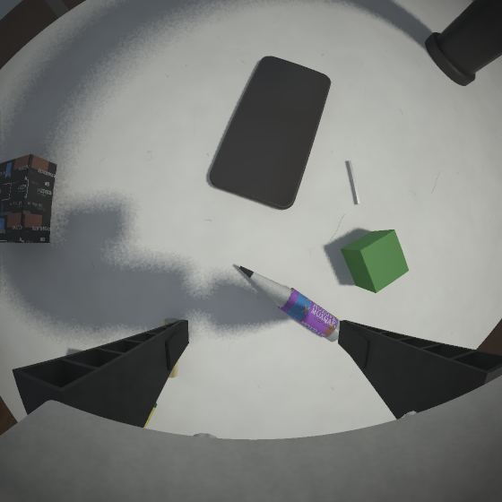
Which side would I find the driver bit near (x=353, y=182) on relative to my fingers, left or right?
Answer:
Right
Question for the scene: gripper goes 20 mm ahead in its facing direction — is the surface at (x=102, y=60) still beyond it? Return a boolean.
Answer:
True
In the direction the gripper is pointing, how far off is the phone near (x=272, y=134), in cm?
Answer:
3.7 cm
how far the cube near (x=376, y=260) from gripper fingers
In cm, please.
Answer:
9.3 cm
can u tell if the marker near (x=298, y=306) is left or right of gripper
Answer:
Right
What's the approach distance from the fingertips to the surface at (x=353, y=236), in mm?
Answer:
50 mm
